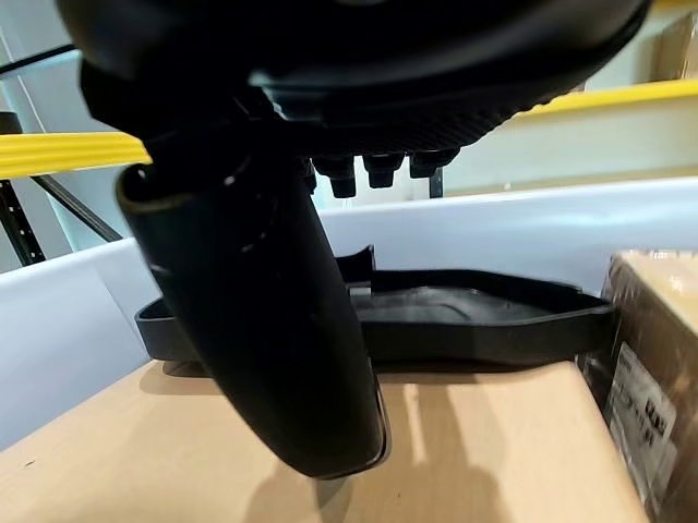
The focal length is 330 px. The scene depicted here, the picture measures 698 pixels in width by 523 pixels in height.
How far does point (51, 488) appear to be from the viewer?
11.5 centimetres

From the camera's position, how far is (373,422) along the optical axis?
70 millimetres

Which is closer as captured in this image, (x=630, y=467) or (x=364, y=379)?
(x=364, y=379)

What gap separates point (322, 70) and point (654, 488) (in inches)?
5.54

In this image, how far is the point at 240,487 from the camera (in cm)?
10.5

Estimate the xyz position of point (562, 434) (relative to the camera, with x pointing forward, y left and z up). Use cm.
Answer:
(10.3, -6.8, -5.2)

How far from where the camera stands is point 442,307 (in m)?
0.19

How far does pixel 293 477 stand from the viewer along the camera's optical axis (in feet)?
0.33

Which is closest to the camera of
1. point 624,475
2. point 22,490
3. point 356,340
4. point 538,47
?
point 538,47

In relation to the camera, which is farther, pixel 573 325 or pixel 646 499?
pixel 573 325

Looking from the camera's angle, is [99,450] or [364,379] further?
[99,450]

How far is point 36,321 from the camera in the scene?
0.19 meters

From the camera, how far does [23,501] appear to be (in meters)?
0.11

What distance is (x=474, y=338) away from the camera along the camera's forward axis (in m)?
0.13

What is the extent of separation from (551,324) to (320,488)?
0.342 feet

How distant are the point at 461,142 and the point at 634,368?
4.60 inches

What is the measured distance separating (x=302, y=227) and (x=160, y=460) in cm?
12.5

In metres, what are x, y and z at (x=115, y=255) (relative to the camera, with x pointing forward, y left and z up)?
(0.239, 0.169, 0.012)

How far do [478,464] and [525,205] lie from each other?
17.7 centimetres

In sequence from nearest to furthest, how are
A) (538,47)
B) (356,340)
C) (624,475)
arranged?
(538,47) → (356,340) → (624,475)

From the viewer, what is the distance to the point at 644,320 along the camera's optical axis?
11.7 centimetres

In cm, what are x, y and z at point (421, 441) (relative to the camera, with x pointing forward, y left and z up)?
(11.5, -2.6, -6.0)

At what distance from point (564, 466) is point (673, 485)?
2.9 centimetres
